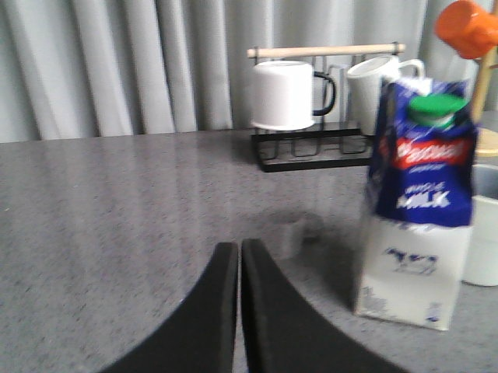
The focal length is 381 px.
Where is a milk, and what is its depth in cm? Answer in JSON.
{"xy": [419, 210], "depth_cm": 27.5}
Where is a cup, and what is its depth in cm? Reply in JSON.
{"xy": [482, 234], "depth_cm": 35.2}
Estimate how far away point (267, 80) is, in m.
0.52
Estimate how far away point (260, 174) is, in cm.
58.1
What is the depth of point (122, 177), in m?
0.57
